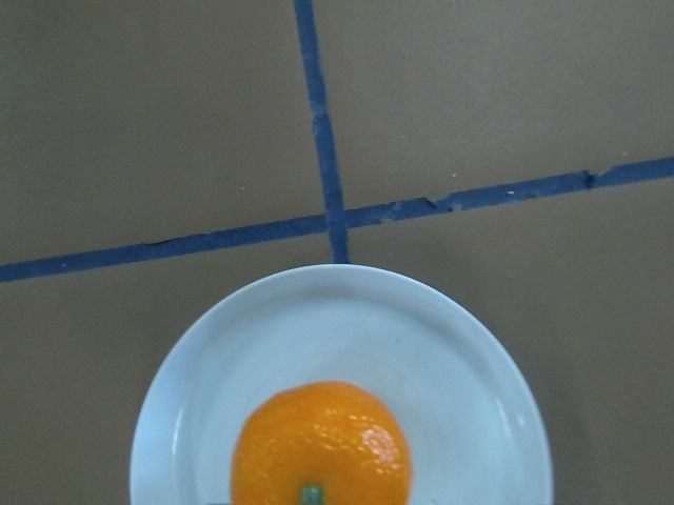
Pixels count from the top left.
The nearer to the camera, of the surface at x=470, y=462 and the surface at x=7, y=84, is the surface at x=470, y=462.
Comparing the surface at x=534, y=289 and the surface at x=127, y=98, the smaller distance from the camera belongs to the surface at x=534, y=289.
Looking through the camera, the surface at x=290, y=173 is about 26.2 centimeters away.
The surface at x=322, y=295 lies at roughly 23.5 centimeters from the camera.
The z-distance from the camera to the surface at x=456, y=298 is 24.1 centimeters.
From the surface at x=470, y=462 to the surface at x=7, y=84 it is 33.2 centimeters.
